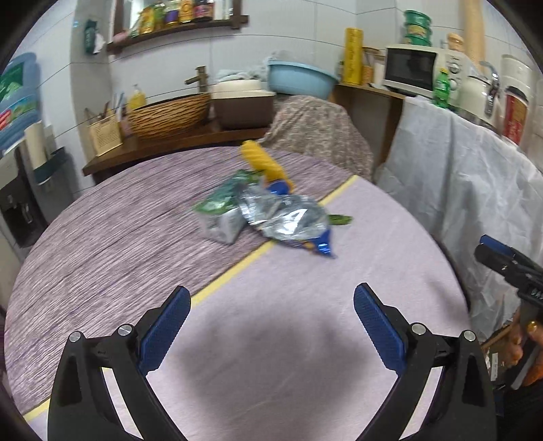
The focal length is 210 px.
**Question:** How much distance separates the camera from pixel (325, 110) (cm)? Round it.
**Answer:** 73 centimeters

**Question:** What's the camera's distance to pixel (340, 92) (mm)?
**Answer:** 1066 millimeters

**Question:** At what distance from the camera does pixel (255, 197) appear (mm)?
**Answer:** 247 millimeters

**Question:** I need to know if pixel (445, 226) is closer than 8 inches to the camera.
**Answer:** No

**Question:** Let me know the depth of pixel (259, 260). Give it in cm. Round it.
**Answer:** 23 centimeters

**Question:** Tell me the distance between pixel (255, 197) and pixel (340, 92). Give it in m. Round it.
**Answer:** 1.26 meters

